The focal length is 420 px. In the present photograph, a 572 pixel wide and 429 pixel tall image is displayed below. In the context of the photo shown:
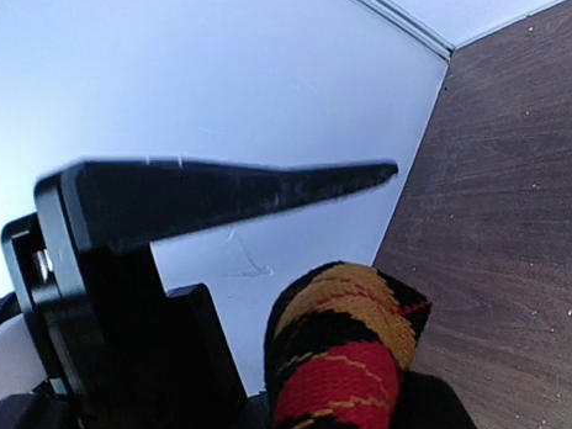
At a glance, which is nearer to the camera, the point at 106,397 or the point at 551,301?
the point at 106,397

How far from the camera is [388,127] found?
71.7cm

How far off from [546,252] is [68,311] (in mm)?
385

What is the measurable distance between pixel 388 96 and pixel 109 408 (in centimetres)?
71.5

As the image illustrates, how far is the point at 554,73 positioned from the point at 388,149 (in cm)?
34.1

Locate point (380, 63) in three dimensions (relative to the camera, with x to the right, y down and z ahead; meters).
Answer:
(0.168, -0.275, 0.712)

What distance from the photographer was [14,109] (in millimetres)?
543

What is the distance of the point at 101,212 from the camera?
85 mm

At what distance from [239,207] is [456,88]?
0.635 metres

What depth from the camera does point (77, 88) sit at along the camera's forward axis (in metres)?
0.572

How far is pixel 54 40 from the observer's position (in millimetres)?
556

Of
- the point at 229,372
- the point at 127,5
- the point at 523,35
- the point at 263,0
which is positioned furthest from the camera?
the point at 263,0

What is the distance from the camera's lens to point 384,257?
61.8 centimetres

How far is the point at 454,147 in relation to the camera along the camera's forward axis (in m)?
0.563

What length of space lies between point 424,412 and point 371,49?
0.715 metres

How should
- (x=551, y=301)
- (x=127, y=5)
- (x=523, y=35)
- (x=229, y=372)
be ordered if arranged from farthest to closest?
(x=127, y=5) > (x=523, y=35) > (x=551, y=301) > (x=229, y=372)

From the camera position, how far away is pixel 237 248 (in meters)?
0.646

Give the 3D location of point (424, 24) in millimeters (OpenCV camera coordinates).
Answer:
(253, -357, 694)

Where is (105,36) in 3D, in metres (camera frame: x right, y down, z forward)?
(-0.290, -0.278, 0.580)

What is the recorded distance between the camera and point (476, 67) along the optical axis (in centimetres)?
58.6

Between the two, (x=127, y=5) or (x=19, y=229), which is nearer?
(x=19, y=229)

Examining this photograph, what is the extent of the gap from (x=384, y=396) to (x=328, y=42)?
2.288 feet

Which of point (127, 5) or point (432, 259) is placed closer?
point (432, 259)
